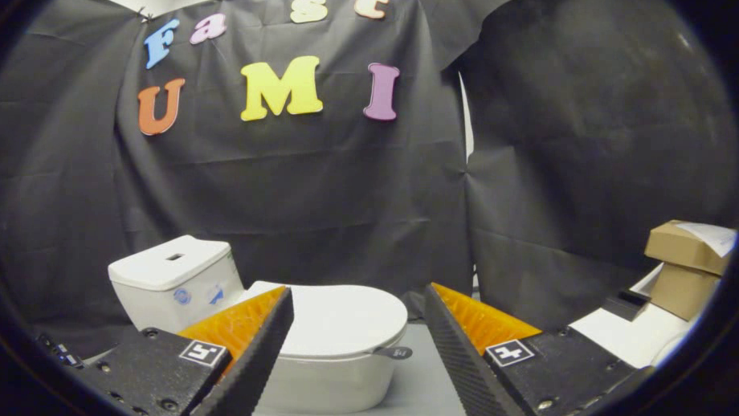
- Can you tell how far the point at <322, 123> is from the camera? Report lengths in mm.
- The camera is 1104 mm from the point at <322, 123>.
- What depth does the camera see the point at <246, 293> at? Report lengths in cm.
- It's about 67.9 cm away.
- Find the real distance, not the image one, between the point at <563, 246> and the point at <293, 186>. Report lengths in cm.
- Roughly 109.1 cm.
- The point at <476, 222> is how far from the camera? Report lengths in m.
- The camera is 0.968 m from the point at <476, 222>.
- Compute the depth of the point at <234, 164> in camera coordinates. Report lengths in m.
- The point at <234, 164> sits about 1.103 m away.
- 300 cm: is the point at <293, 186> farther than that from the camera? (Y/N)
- N
